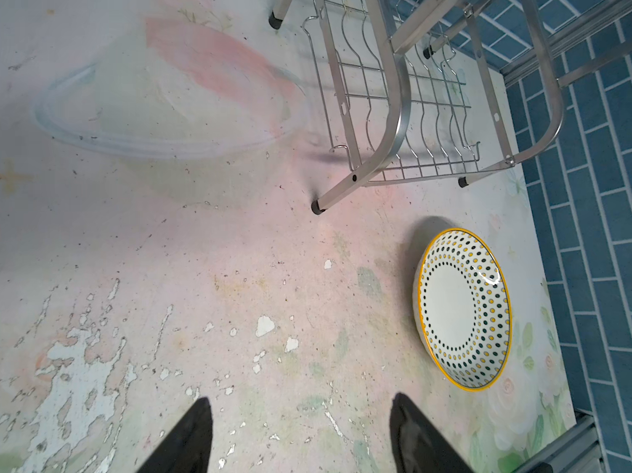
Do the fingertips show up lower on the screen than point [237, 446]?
No.
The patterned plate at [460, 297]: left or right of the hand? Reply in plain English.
Hmm, right.
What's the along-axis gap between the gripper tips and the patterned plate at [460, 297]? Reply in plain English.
About 276 millimetres along the axis.
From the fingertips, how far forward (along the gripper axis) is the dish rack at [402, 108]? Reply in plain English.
About 165 millimetres along the axis.
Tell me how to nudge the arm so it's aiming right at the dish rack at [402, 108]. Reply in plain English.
It needs 74 millimetres right and 74 millimetres up.
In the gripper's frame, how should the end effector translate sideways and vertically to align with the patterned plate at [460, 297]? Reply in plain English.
Move 237 millimetres right and 175 millimetres down.
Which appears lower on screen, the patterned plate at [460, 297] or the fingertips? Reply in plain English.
In the frame, the fingertips appear lower than the patterned plate at [460, 297].
